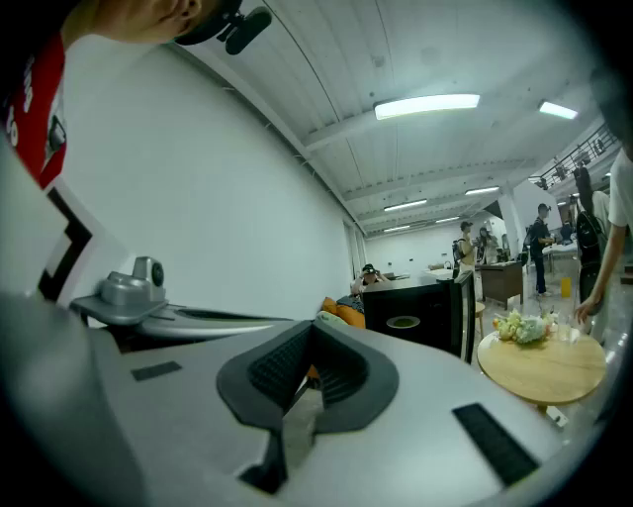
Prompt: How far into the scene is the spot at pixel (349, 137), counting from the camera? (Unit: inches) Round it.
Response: 71 inches

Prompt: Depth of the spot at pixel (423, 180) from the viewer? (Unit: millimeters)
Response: 2690 millimeters

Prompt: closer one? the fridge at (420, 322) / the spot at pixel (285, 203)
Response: the fridge at (420, 322)

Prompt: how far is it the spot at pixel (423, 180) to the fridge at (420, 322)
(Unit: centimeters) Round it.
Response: 340 centimeters

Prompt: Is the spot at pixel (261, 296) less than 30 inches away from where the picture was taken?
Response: nope

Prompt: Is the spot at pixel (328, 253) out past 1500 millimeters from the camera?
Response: yep

